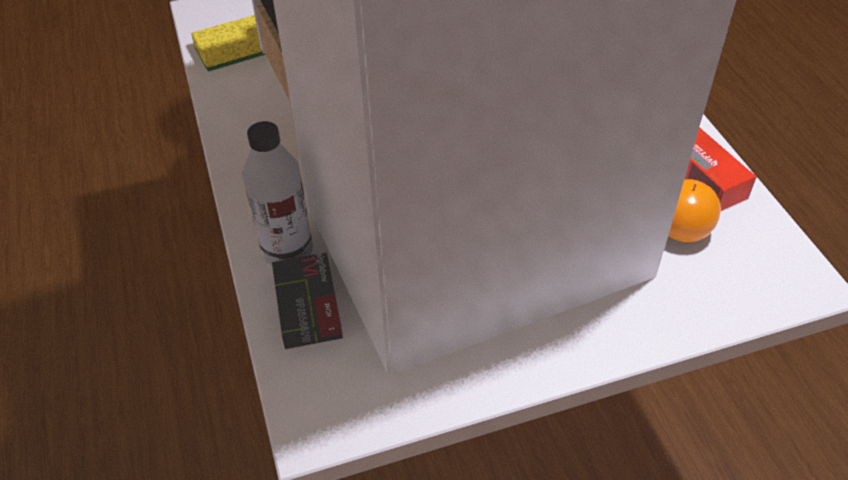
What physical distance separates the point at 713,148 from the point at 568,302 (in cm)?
27.5

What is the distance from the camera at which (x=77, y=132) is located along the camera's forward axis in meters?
2.01

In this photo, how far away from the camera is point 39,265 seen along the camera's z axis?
5.694ft

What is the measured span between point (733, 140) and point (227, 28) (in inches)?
49.00

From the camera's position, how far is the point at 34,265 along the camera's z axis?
1736 millimetres

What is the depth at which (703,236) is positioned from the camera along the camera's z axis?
2.974ft

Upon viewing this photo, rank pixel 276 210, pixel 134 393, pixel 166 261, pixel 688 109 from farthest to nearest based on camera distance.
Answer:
1. pixel 166 261
2. pixel 134 393
3. pixel 276 210
4. pixel 688 109

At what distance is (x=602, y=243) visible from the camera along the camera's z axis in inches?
32.05

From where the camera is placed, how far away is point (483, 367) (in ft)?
2.72

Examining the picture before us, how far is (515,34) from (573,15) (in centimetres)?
4.5

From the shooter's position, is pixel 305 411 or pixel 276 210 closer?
pixel 305 411

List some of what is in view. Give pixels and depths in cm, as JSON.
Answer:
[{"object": "sponge", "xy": [228, 43], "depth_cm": 115.1}]

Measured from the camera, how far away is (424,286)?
2.449 feet

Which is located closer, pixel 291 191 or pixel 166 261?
pixel 291 191

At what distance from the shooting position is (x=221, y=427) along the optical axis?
1.48 m

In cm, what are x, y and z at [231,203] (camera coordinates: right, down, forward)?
(-22.1, -4.2, 98.5)

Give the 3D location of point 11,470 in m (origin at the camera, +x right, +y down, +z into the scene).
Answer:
(-0.691, 0.386, 1.434)

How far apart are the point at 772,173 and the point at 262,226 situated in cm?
136.9
